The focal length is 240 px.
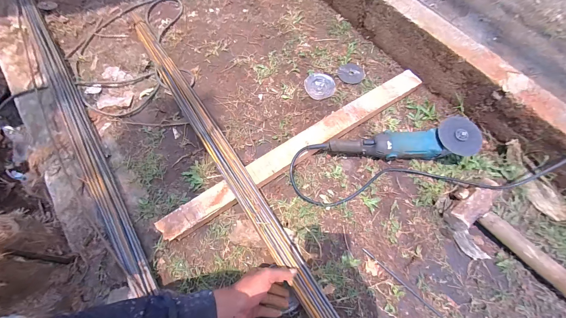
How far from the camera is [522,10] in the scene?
813 millimetres

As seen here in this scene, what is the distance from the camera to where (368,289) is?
0.514 meters

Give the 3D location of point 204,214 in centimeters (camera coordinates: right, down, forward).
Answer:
(-17.8, 12.5, 55.2)

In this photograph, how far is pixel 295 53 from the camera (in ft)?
2.492

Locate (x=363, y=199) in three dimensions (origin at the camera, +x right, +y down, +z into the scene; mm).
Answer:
(192, 98, 581)

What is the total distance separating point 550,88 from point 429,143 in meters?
0.443

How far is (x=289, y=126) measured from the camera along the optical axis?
0.662 metres

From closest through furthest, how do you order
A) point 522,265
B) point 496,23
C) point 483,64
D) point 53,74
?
1. point 522,265
2. point 483,64
3. point 53,74
4. point 496,23

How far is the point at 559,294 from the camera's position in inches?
19.29

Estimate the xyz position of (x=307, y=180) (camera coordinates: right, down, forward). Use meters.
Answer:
(0.061, 0.054, 0.606)

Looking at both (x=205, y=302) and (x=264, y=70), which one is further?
(x=264, y=70)

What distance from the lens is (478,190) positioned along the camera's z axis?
538 mm

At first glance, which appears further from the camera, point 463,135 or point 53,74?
point 53,74

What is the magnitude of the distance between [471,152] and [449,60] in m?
0.238

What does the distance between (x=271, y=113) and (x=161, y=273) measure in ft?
1.524

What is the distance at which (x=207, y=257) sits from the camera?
1.780 feet

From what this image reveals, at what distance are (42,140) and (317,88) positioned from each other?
2.456ft

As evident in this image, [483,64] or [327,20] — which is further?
[327,20]

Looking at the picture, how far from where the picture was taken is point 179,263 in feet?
1.769

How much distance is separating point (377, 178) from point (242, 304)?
0.412 metres

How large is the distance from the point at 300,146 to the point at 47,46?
847mm

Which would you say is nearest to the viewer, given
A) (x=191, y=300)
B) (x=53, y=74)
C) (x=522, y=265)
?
(x=191, y=300)

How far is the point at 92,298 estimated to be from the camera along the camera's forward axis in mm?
504
